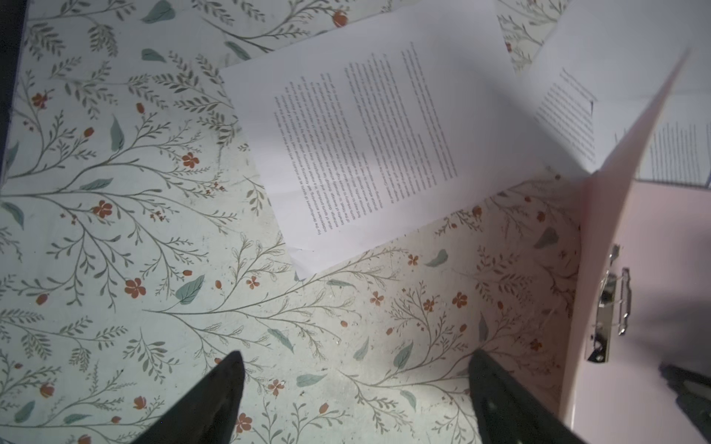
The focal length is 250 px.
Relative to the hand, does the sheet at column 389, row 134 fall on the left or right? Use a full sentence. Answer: With the gripper as reference, the sheet at column 389, row 134 sits to the right.
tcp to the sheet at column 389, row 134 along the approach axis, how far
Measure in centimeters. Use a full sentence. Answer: The sheet at column 389, row 134 lies ahead of the gripper tips, along the gripper axis, by 21.3 cm.
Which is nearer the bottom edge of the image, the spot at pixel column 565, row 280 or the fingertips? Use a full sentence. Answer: The fingertips are nearer the bottom of the image than the spot at pixel column 565, row 280.
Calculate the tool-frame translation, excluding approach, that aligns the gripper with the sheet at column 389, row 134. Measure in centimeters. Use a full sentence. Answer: The alignment correction needed for the sheet at column 389, row 134 in the end effector's frame is 3.8 cm to the right and 4.7 cm up.
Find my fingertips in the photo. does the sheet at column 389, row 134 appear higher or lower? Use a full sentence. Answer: The sheet at column 389, row 134 is higher in the photo.
